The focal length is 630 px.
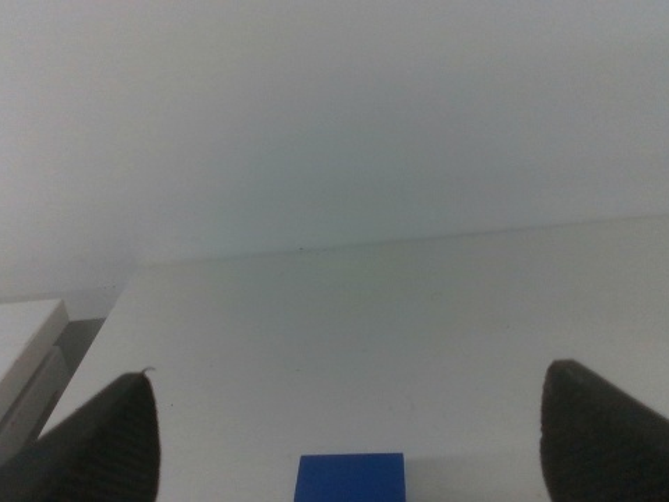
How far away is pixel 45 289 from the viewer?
0.663m

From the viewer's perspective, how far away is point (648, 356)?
1.444 ft

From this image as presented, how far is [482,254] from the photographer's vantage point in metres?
0.602

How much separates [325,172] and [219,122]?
4.33 inches

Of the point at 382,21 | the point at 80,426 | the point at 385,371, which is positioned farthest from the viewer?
the point at 382,21

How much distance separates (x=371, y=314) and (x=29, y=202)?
1.170 feet

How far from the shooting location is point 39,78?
1.860 feet

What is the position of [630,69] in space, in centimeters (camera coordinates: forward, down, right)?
(57.3, -16.4, 26.6)

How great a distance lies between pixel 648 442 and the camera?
86 millimetres

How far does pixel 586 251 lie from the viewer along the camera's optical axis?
1.927ft

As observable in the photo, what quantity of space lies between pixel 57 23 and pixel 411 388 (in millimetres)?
428

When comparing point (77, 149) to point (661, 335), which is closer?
point (661, 335)

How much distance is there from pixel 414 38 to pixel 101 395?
0.511m

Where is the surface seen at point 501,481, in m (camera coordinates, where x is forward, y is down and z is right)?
(0.353, 0.128, 0.092)

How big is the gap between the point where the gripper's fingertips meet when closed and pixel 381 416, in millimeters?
304

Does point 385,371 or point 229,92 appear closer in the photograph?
point 385,371

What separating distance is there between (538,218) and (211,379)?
1.199 ft

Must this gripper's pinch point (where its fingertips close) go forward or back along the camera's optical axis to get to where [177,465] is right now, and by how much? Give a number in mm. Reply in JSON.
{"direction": "forward", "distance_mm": 270}

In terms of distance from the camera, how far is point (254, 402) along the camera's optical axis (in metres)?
0.437

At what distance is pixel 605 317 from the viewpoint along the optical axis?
0.488 metres

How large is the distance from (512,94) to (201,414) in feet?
1.278

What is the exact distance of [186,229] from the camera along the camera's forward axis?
635 millimetres

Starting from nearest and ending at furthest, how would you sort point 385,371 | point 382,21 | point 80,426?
point 80,426
point 385,371
point 382,21

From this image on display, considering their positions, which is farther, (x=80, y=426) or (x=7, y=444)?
(x=7, y=444)

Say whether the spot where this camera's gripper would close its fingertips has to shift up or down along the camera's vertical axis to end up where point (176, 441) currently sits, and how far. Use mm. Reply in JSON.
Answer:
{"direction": "down", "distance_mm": 92}

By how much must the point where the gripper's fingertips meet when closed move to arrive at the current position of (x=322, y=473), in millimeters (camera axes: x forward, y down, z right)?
(176, 73, -8)

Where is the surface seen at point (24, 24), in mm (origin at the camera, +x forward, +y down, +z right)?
(546, -196, -268)
